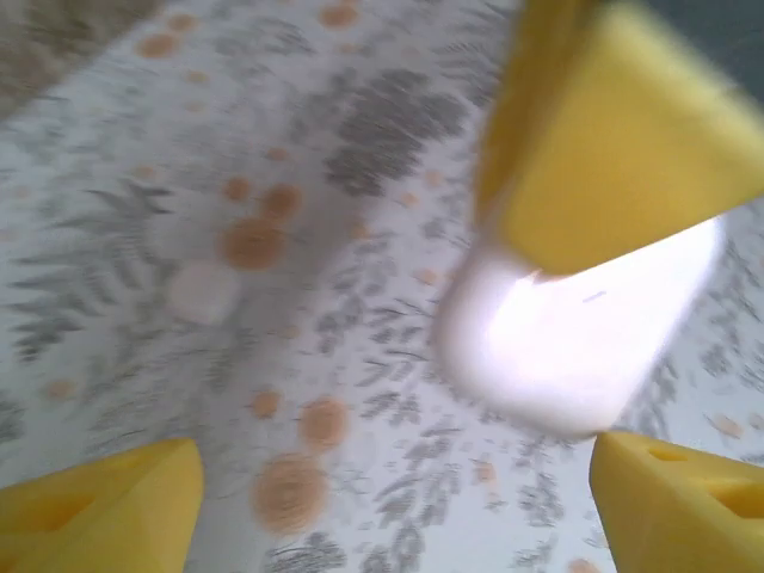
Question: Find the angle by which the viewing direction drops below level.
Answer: 61°.

